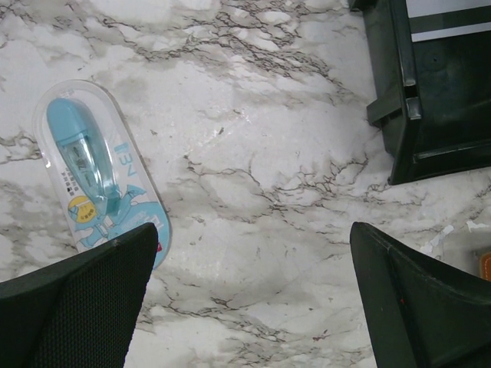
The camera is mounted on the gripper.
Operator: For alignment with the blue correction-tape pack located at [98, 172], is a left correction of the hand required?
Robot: Yes
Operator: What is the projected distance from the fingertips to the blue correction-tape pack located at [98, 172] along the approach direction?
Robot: 0.095 meters more.
